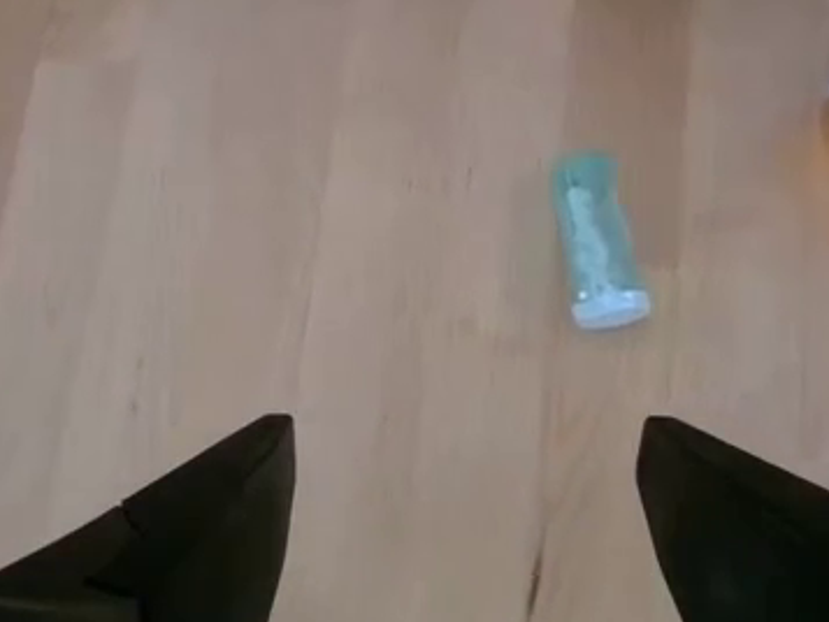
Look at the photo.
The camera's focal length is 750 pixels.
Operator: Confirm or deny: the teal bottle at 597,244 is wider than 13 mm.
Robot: Yes.
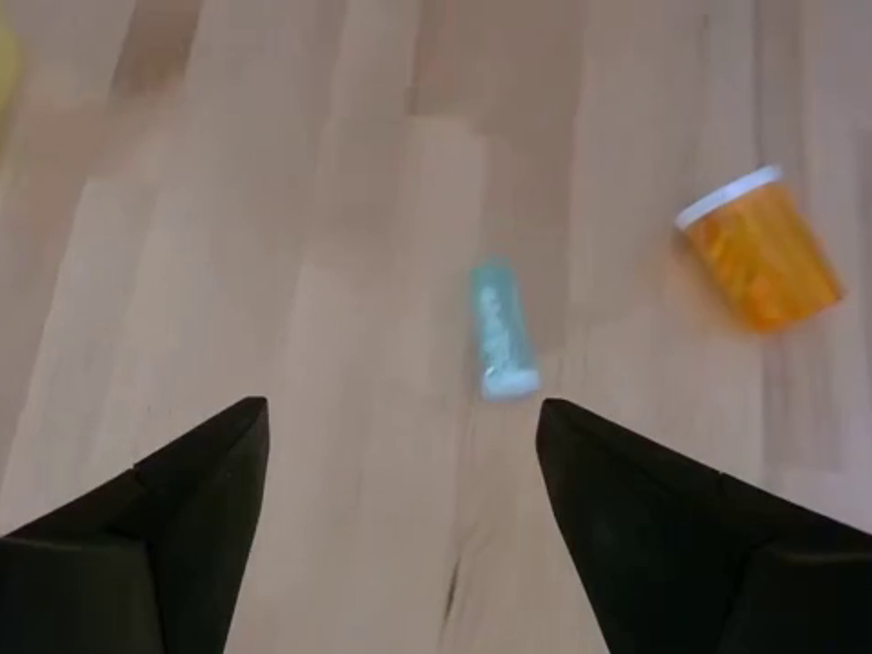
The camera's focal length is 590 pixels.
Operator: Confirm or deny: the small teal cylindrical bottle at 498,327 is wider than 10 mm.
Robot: Yes.
